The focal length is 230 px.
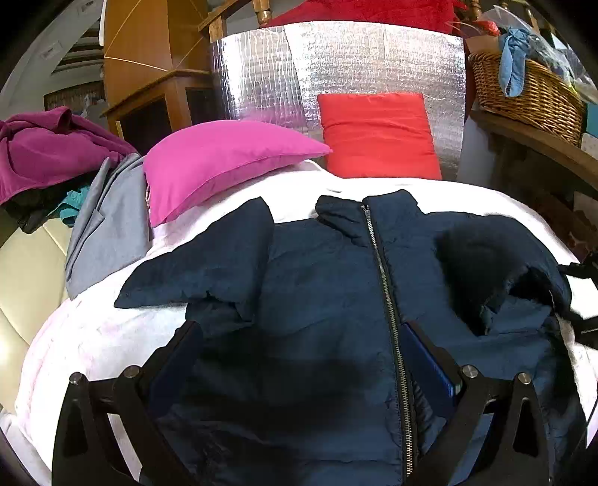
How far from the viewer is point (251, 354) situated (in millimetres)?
208

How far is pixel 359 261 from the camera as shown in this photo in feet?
0.982

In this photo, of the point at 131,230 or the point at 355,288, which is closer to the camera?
the point at 355,288

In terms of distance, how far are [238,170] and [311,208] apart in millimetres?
169

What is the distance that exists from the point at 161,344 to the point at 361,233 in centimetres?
31.1

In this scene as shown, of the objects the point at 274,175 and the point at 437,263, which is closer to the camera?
the point at 437,263

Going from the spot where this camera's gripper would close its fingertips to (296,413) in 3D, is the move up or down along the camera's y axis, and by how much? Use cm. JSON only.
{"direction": "down", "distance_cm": 9.4}

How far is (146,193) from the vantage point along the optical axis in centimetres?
46.5

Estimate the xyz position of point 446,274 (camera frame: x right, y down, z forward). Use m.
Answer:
(0.185, 0.022, 0.248)

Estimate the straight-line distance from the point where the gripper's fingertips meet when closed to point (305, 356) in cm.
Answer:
9.5

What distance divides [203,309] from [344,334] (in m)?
0.141

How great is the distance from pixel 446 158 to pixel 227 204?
0.876m

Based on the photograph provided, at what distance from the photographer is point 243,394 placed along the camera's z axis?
0.571 ft

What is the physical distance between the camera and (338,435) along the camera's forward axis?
5.38 inches

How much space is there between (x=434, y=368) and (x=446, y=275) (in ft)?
0.722

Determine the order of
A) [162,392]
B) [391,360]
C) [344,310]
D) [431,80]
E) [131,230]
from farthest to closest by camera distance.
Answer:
[431,80] > [131,230] > [344,310] > [391,360] > [162,392]

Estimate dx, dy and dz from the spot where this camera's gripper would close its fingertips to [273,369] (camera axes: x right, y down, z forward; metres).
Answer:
(-0.024, 0.070, 0.064)

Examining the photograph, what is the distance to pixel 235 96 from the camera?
2.389ft

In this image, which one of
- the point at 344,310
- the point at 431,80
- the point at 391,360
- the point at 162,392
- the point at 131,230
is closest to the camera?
the point at 162,392

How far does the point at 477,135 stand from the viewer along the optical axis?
0.668 metres

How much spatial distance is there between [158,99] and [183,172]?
0.526m

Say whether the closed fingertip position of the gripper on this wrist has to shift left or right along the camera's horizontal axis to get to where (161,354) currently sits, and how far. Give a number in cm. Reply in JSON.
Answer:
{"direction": "left", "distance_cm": 5.8}

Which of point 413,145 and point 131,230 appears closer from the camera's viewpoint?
point 131,230

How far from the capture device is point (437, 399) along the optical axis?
65 millimetres

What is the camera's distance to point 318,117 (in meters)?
0.775

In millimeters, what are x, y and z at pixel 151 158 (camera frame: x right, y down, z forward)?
(-339, -224, 414)

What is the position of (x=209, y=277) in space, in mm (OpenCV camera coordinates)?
(-85, 20, 204)
